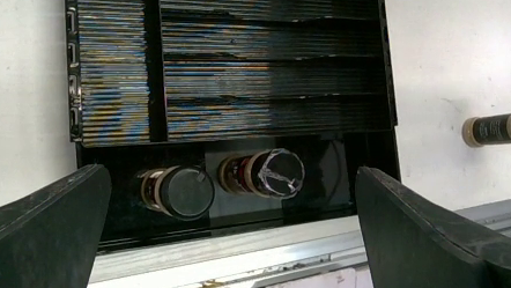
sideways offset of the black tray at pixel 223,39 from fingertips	2.1 cm left
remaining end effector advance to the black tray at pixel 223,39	28.6 cm
